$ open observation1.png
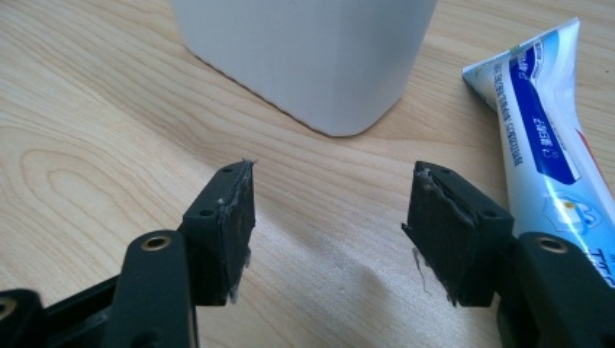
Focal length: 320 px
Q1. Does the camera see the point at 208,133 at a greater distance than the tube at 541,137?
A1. yes

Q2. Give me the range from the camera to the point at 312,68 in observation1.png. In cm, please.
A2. 13.6 centimeters

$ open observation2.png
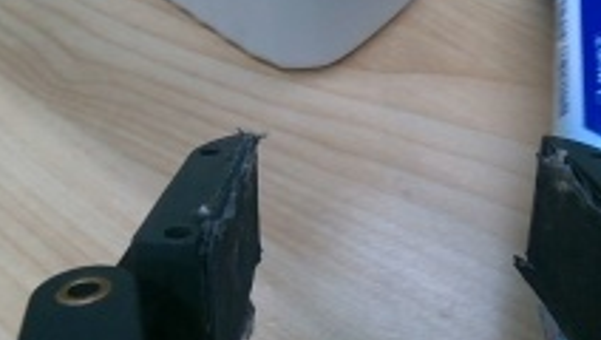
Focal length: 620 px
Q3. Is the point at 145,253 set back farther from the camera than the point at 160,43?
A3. no

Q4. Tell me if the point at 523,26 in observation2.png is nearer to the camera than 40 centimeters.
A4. yes

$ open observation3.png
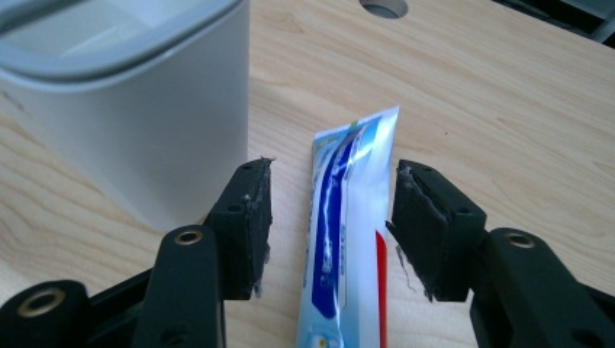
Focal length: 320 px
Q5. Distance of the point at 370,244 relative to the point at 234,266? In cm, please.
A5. 8.6 centimeters

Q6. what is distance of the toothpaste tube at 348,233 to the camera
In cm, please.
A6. 14.5 centimeters

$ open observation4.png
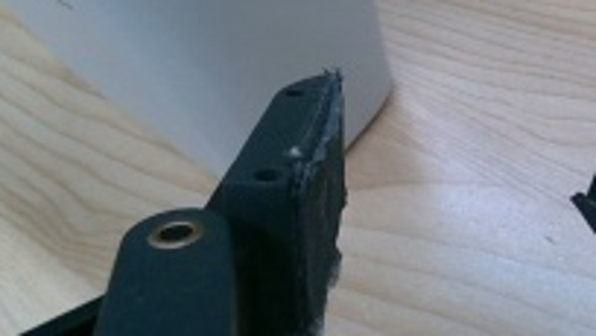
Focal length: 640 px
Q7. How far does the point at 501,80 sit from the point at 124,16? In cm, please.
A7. 12.9 centimeters

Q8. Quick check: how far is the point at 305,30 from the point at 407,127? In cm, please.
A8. 6.4 centimeters

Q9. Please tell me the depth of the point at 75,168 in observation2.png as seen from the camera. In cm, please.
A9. 17.2 centimeters

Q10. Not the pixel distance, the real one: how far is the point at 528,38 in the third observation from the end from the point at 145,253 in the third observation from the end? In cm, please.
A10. 15.8 centimeters

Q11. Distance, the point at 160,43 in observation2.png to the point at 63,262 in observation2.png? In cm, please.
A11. 7.5 centimeters

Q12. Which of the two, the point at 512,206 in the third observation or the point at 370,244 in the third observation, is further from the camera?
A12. the point at 512,206 in the third observation

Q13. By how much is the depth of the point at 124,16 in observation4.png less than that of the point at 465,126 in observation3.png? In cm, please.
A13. 9.8 centimeters

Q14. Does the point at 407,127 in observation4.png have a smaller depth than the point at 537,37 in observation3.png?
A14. yes

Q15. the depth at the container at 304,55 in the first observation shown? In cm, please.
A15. 13.3 centimeters

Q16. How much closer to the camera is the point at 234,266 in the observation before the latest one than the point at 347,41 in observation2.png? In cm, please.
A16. 10.0 centimeters

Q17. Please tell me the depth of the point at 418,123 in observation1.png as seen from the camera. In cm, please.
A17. 17.4 centimeters

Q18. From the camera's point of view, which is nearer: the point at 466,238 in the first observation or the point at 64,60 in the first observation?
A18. the point at 466,238 in the first observation

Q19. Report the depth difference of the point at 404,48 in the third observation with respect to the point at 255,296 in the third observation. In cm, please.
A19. 11.5 centimeters

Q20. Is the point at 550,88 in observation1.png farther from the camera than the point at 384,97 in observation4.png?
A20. no

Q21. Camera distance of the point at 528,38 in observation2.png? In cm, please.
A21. 19.2 centimeters

